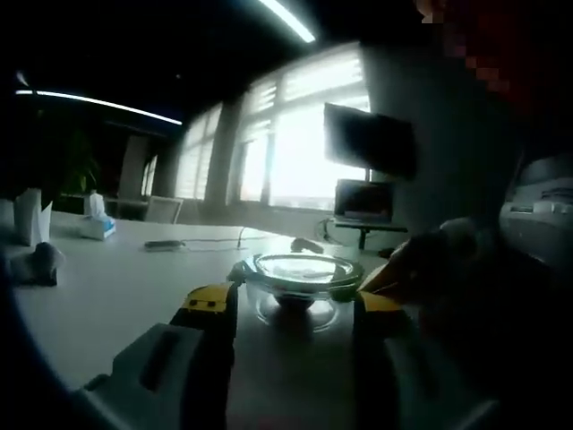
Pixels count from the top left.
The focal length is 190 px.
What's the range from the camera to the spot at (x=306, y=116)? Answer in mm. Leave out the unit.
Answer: 1801
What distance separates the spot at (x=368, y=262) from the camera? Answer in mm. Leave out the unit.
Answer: 584
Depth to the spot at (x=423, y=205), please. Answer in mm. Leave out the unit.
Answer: 1019
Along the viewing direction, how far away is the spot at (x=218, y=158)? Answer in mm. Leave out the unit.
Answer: 2599
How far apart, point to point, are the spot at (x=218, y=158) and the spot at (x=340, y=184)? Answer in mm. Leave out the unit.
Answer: 2112
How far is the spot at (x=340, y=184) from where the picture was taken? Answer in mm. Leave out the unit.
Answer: 1105
